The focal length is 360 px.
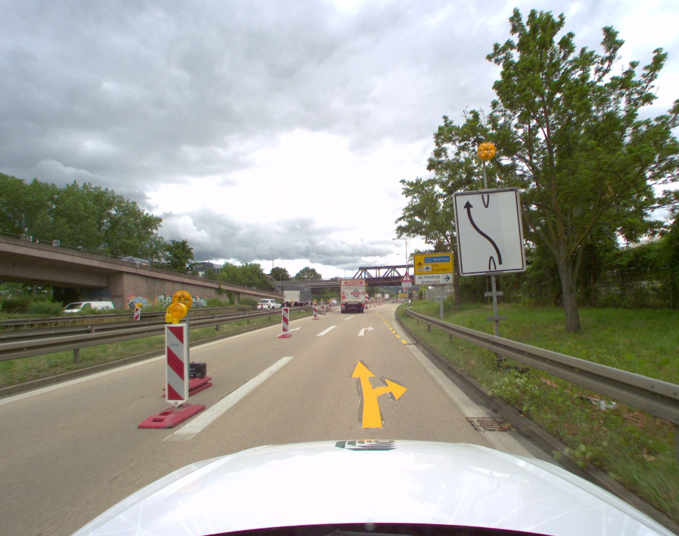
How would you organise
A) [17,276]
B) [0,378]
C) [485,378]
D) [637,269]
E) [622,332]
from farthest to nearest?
[17,276], [637,269], [622,332], [0,378], [485,378]

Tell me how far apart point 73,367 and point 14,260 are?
34.4m

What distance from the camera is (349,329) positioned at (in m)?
19.1

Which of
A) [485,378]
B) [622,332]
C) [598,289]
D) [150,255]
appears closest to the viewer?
[485,378]

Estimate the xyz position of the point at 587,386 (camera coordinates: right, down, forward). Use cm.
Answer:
(270, 127, 370)

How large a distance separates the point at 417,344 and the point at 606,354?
5.83 metres

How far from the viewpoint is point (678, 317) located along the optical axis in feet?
32.5

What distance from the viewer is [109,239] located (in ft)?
204

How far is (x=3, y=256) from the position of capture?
32.8 meters

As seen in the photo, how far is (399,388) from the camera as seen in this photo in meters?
6.24

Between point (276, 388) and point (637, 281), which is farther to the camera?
point (637, 281)

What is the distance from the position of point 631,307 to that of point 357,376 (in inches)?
511

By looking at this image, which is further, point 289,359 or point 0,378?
point 289,359

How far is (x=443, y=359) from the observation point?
8.50 m

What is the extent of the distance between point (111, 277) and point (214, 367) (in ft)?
137

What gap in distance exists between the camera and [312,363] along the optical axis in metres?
9.08

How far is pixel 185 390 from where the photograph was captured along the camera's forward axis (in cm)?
505

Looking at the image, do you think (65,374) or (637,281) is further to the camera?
(637,281)

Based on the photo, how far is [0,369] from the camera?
788 cm

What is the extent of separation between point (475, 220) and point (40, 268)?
42596mm

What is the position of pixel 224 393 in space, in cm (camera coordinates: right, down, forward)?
(-188, 207, 598)

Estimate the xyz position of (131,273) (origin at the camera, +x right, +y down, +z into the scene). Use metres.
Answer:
(-24.38, 0.85, 44.84)

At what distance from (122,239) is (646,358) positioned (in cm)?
6742
